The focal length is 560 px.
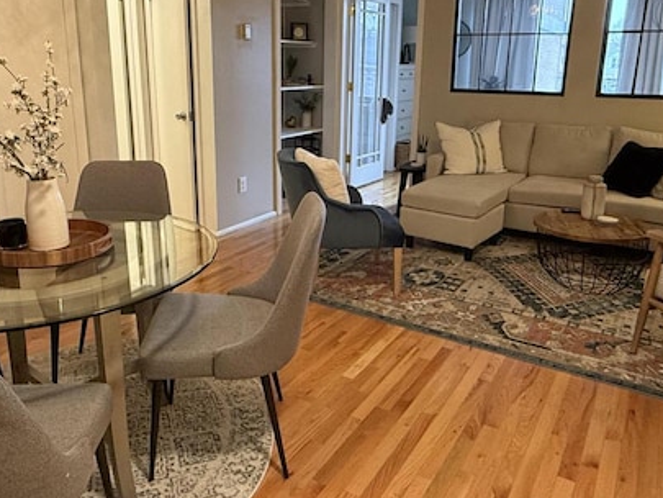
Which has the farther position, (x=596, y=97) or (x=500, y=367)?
(x=596, y=97)

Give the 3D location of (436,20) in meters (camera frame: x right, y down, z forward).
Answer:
(0.96, -2.09, 4.98)

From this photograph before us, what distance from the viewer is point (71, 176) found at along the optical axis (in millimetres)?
3341

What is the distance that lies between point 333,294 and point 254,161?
1.73 m

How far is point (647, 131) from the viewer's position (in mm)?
4222

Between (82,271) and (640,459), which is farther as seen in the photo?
(640,459)

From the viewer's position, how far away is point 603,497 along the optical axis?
6.21ft

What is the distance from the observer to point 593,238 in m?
3.09

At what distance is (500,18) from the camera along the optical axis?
4.80 meters

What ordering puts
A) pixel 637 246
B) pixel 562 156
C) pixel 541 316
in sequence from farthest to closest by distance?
pixel 562 156 → pixel 637 246 → pixel 541 316

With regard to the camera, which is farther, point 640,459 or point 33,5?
point 33,5

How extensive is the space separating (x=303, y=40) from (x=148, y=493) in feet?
14.7

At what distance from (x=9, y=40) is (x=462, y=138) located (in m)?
3.26

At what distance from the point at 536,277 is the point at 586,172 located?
129cm

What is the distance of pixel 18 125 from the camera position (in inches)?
117

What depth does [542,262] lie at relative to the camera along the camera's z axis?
3.90 meters

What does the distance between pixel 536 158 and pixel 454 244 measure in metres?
1.27

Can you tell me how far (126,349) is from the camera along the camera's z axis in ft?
8.93

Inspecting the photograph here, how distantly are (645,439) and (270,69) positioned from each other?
12.1 ft

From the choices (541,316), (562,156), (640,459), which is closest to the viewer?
(640,459)

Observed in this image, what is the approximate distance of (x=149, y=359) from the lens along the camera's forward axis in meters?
1.74

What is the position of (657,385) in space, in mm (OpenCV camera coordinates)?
(1382, 572, 2476)

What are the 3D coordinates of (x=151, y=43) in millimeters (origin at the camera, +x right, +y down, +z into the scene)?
(-1415, -1615, 4236)
